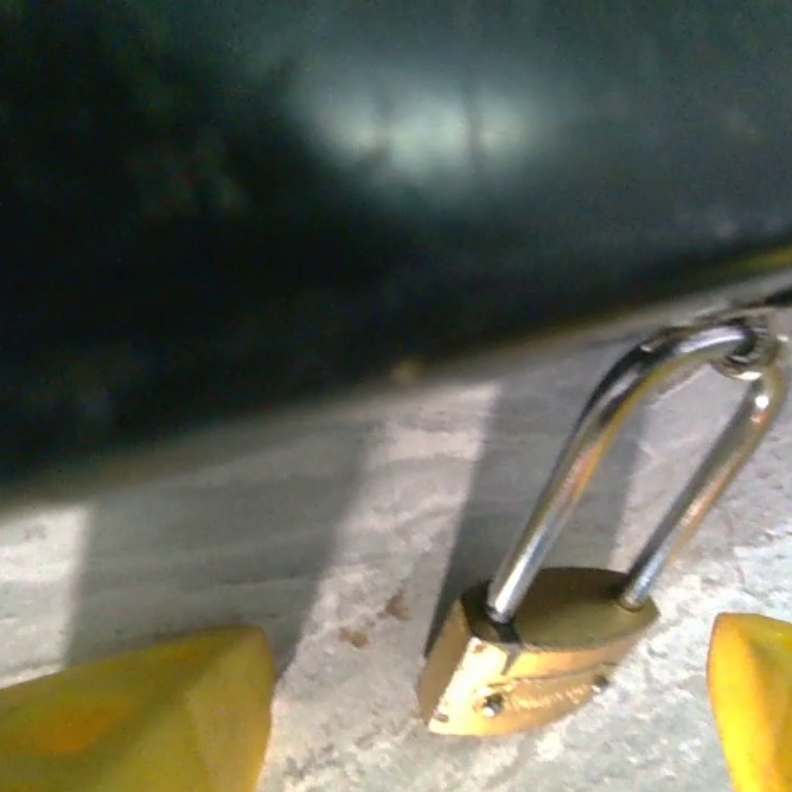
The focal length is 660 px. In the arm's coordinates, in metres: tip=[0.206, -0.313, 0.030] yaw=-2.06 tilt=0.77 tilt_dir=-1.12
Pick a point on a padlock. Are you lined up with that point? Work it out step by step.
Padlock: at (533, 652)
Spot straight below the gripper: (476, 649)
Offset right in the picture ≈ 0.001 m
Offset up in the picture ≈ 0.002 m
Picture right, in the arm's axes = (cos(yaw), sin(yaw)) = (cos(-2.06), sin(-2.06)) = (-0.470, -0.883)
Picture up, in the arm's axes = (-sin(yaw), cos(yaw)) = (0.883, -0.470)
Move = offset right × picture right + offset up × picture up = 0.001 × (-0.470, -0.883) + 0.002 × (0.883, -0.470) = (0.001, -0.002) m
Goal = tip + move = (0.206, -0.313) + (0.001, -0.002) = (0.207, -0.315) m
Length of the move = √(0.001² + (-0.002)²) = 0.002 m
Lined up (within 0.02 m)? 0.002 < 0.02, so yes
